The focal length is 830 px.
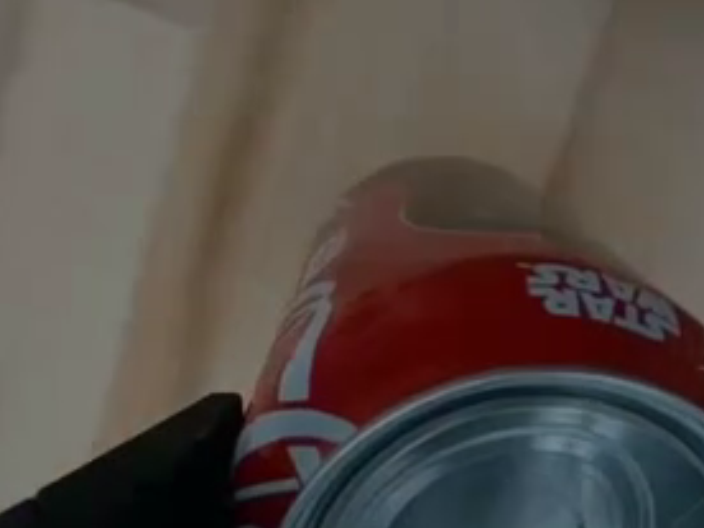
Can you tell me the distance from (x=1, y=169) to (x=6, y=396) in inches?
2.41

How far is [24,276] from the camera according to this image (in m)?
0.225

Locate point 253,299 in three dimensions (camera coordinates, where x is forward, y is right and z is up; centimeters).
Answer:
(22.2, -2.6, -1.0)

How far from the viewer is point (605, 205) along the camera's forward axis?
0.695ft

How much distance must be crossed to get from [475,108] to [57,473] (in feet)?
0.497

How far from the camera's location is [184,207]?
0.718ft

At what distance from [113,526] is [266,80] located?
0.511 feet

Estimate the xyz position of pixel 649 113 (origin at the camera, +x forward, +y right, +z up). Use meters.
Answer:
(0.207, 0.076, 0.038)

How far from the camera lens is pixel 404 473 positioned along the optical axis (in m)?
0.082

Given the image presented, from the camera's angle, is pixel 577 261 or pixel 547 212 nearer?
pixel 577 261

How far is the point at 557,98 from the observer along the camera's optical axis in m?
0.207

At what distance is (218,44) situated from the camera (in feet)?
0.690

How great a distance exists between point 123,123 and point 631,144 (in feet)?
0.424

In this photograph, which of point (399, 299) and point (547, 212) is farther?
point (547, 212)

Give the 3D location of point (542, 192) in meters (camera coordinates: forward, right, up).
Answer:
(0.212, 0.049, 0.018)

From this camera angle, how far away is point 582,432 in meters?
0.081

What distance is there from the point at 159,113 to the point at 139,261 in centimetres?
3.9

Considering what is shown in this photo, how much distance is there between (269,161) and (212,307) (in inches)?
1.64

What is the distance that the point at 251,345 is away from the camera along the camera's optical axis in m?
0.225

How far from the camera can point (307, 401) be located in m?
0.088

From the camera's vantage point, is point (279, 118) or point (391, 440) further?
point (279, 118)
